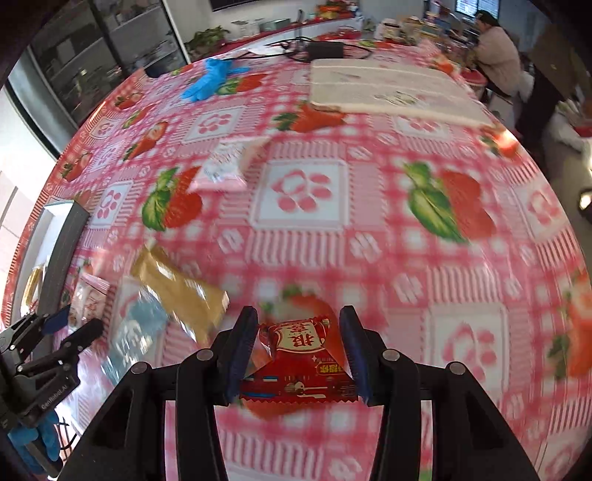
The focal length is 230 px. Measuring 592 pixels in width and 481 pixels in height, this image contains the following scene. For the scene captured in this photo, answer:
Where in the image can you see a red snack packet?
(300, 363)

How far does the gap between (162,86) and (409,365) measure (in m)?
0.685

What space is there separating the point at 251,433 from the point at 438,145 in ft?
0.955

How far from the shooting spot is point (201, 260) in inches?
6.32

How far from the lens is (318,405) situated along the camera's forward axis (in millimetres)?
112

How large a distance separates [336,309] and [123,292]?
18.3 cm

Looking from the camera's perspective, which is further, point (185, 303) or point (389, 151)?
point (389, 151)

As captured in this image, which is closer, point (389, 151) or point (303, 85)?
point (389, 151)

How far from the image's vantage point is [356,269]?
14.4 cm

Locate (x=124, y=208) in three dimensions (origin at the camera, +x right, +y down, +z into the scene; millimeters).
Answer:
(-199, -51, 203)

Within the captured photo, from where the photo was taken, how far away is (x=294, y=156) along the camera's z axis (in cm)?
19.1

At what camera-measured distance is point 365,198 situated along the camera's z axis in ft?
0.539

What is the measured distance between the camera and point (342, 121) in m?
0.210

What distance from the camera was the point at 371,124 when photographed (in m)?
0.204

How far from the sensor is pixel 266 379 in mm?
91

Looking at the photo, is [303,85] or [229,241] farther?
[303,85]

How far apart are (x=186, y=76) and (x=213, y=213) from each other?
0.501m

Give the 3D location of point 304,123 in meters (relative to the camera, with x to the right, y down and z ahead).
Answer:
(0.006, -0.136, 0.213)
